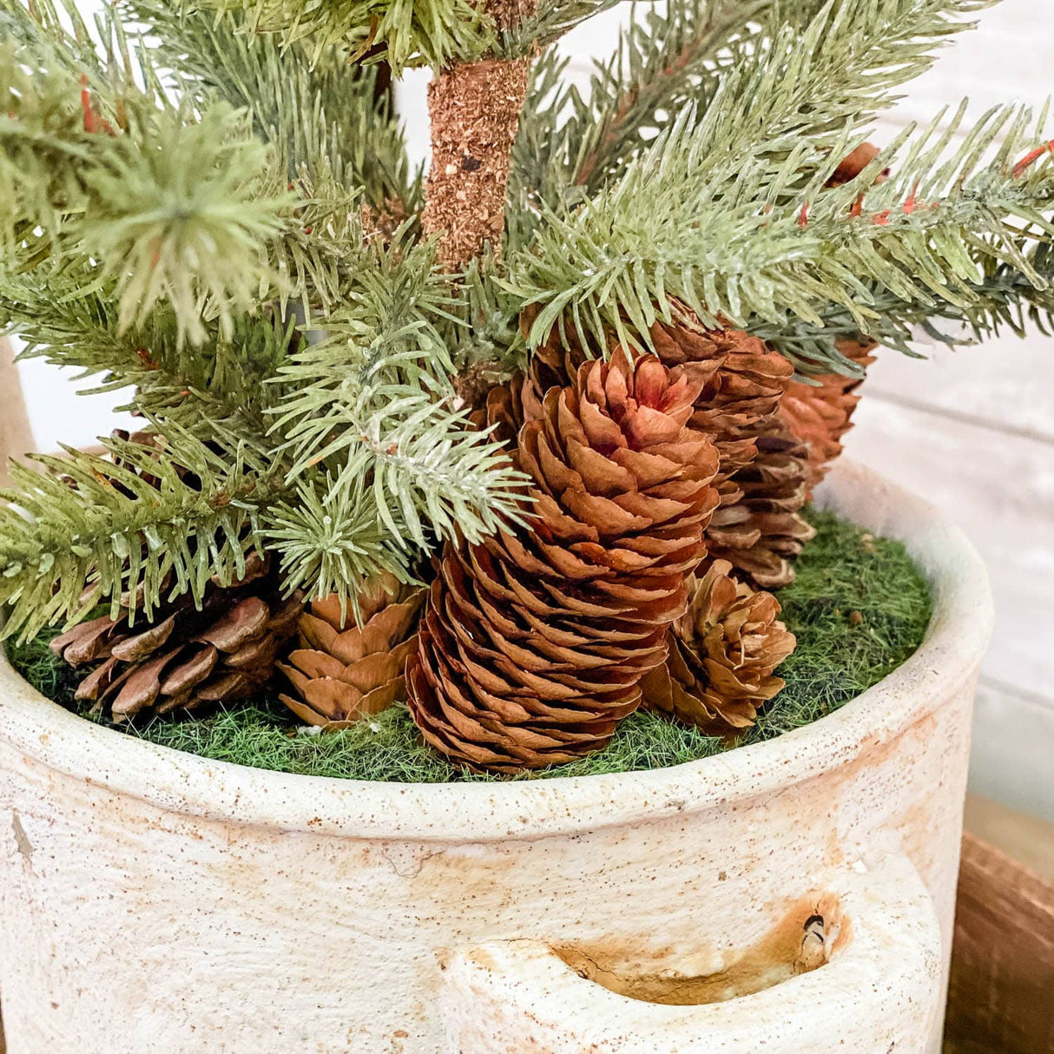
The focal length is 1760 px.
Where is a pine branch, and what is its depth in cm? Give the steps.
Pixel: (395, 405)
Opposite edges: (364, 260), (442, 536)
Apparent size = √((442 - 364)² + (536 - 260)²) = 287 px
True size ≈ 5.9 cm
Depth = focal length · true size / apparent size = 1760 · 5.9 / 287 = 36.2 cm
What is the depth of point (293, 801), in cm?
36.1
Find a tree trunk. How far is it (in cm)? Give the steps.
Pixel: (471, 155)
Opposite edges: (454, 269), (486, 60)
Apparent size = √((486 - 454)² + (269 - 60)²) = 211 px
True size ≈ 4.8 cm
Depth = focal length · true size / apparent size = 1760 · 4.8 / 211 = 40.0 cm
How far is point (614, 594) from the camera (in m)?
0.376
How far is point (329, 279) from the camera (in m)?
0.368
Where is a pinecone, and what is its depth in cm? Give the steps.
Pixel: (568, 574)
Opposite edges: (473, 767), (666, 371)
Apparent size = √((666 - 473)² + (767 - 371)²) = 441 px
True size ≈ 9.5 cm
Depth = focal length · true size / apparent size = 1760 · 9.5 / 441 = 37.9 cm
